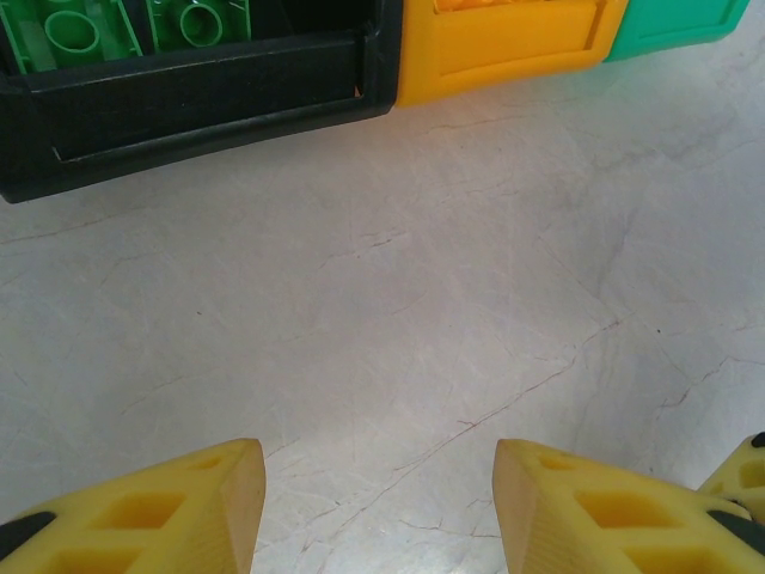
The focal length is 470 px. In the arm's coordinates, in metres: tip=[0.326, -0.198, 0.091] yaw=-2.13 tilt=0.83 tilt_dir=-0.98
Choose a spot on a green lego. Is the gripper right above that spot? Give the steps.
Green lego: pixel (182, 23)
Going straight down, the gripper lands at: (291, 450)
Offset right in the image ≈ -0.048 m
Offset up in the image ≈ 0.129 m
Image right, in the arm's axes = (cos(yaw), sin(yaw)) = (cos(-2.13), sin(-2.13)) = (-0.531, -0.848)
Image up, in the arm's axes = (-sin(yaw), cos(yaw)) = (0.848, -0.531)
Move = offset right × image right + offset up × image up = -0.048 × (-0.531, -0.848) + 0.129 × (0.848, -0.531) = (0.135, -0.028) m
Goal = tip + move = (0.326, -0.198) + (0.135, -0.028) = (0.461, -0.226) m
Distance to move = √(0.135² + (-0.028)²) = 0.138 m
Lined up (within 0.02 m)? 0.138 ≥ 0.02, so no
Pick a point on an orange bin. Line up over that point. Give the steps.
Orange bin: pixel (463, 44)
Going straight down, the gripper lands at: (291, 450)
Offset right in the image ≈ 0.044 m
Offset up in the image ≈ 0.139 m
Image right, in the arm's axes = (cos(yaw), sin(yaw)) = (cos(-2.13), sin(-2.13)) = (-0.531, -0.848)
Image up, in the arm's axes = (-sin(yaw), cos(yaw)) = (0.848, -0.531)
Move = offset right × image right + offset up × image up = 0.044 × (-0.531, -0.848) + 0.139 × (0.848, -0.531) = (0.095, -0.111) m
Goal = tip + move = (0.326, -0.198) + (0.095, -0.111) = (0.421, -0.309) m
Distance to move = √(0.095² + (-0.111)²) = 0.146 m
Lined up before the move (within 0.02 m)? 0.146 ≥ 0.02, so no
